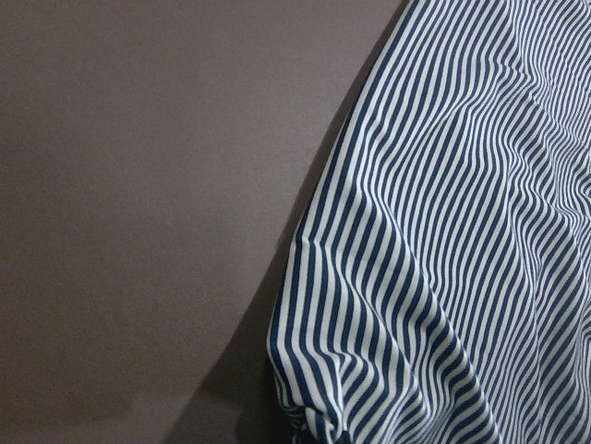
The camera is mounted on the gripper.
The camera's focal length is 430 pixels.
[INFO] depth to point (x=180, y=387) (cm): 16.3
[INFO] point (x=335, y=181) or point (x=191, y=380) nearer camera: point (x=191, y=380)
[INFO] measured depth of point (x=552, y=208) (cm): 28.8
[INFO] point (x=267, y=112) compared to point (x=32, y=77), nearer: point (x=32, y=77)
[INFO] point (x=161, y=316) range from camera (cm): 16.1
[INFO] real distance point (x=335, y=181) to point (x=267, y=112) (cm): 4.5
[INFO] Distance (point (x=191, y=380), point (x=161, y=316)) (cm): 2.8
